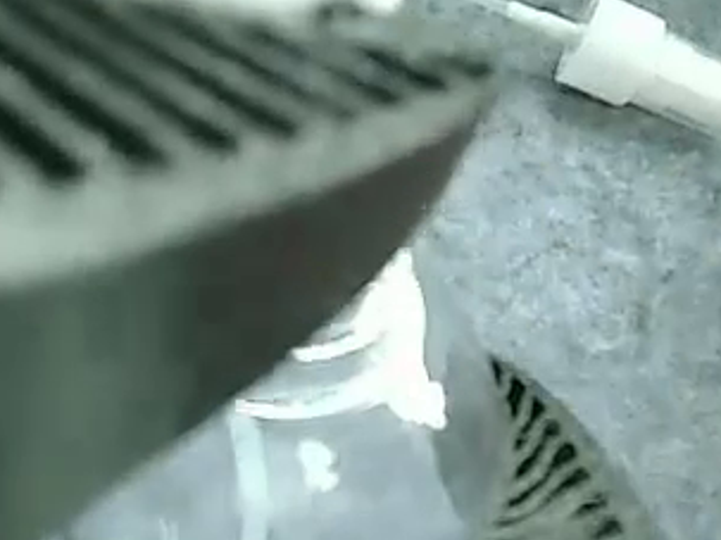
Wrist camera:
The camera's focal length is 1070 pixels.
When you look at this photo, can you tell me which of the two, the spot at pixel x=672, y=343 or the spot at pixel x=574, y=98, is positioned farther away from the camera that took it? the spot at pixel x=574, y=98
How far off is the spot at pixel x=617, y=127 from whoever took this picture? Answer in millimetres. roughly 256 millimetres
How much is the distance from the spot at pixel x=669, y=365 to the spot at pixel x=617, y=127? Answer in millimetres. roughly 62 millimetres
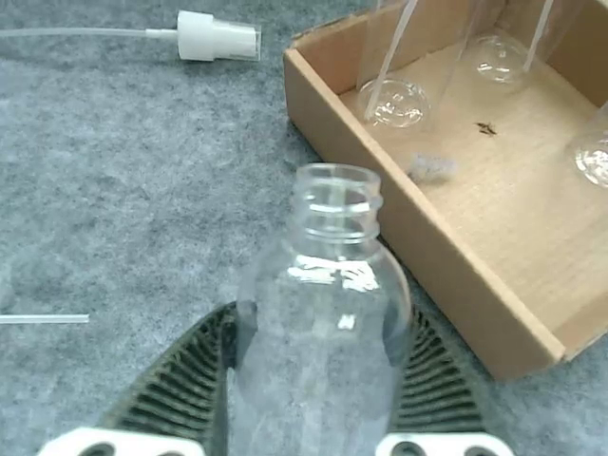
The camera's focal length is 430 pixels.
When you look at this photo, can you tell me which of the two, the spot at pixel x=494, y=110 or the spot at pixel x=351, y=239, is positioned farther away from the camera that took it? the spot at pixel x=494, y=110
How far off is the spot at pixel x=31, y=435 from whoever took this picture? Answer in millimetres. roughly 147 millimetres
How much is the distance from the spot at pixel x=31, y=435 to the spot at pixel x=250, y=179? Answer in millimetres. roughly 127 millimetres
